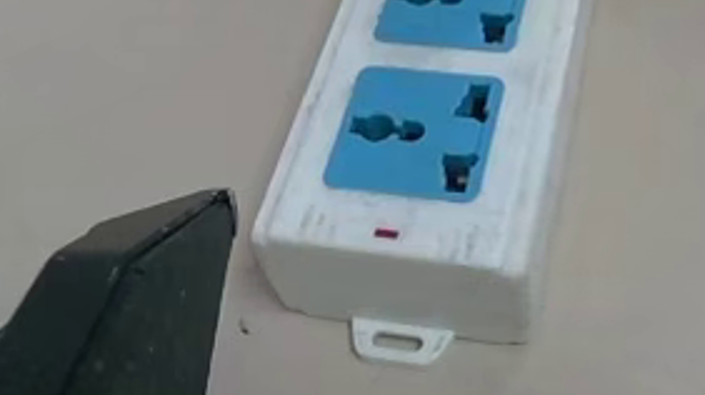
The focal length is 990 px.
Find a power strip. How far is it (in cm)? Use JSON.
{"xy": [406, 216], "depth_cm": 20.3}
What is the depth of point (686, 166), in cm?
24.1
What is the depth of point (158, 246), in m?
0.082
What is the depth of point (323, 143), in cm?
21.6
